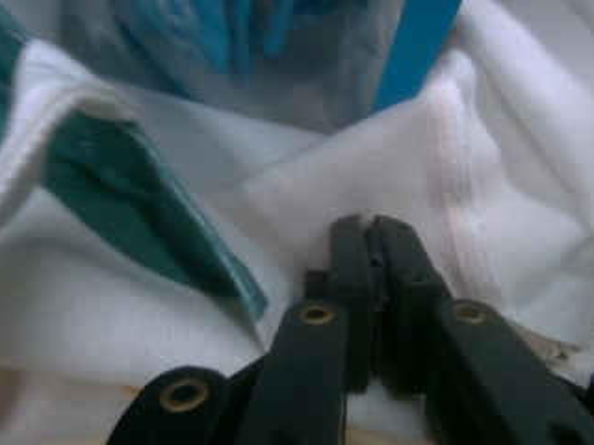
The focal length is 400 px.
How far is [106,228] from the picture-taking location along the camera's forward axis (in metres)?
0.123

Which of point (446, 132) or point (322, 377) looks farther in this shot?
point (446, 132)

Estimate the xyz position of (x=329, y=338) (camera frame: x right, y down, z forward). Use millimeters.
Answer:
(5, 19, 65)

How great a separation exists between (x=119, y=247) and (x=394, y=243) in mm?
80

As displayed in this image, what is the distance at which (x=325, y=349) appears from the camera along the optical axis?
0.062m

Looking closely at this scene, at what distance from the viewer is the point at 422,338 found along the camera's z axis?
0.078 metres

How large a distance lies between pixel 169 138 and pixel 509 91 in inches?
5.48

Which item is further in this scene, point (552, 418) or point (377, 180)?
point (377, 180)

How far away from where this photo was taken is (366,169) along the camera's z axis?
13.6 centimetres

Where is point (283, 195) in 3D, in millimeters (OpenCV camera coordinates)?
(-4, -9, 137)

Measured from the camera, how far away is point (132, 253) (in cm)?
12.4

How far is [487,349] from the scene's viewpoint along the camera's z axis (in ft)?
0.200

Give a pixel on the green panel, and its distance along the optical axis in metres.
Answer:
(123, 195), 0.124 metres

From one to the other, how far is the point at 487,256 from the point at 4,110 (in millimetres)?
161

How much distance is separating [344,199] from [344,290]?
6.2 centimetres

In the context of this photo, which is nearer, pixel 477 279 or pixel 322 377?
pixel 322 377

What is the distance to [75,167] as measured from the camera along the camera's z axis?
12.1 centimetres

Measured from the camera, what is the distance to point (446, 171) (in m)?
0.133
